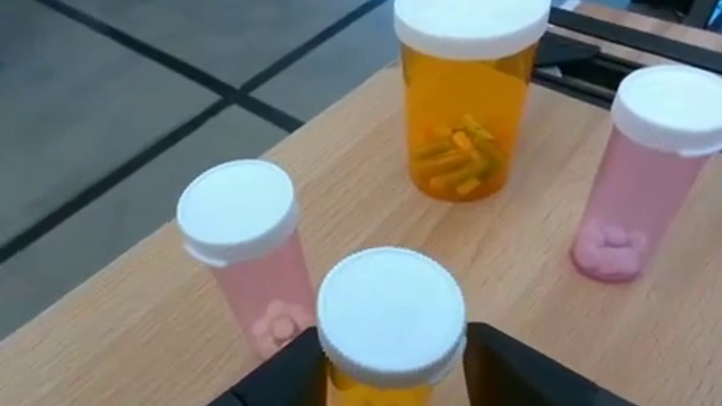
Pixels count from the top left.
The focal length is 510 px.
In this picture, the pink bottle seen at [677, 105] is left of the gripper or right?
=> right
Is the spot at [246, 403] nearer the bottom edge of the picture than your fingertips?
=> yes
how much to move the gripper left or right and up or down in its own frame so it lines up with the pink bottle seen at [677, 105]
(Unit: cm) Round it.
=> 7 centimeters to the right, then 5 centimeters up
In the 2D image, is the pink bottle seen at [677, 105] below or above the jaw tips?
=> above
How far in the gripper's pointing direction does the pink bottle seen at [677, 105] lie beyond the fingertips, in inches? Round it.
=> 1 inch
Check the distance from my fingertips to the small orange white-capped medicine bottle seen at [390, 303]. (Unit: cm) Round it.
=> 2 centimeters
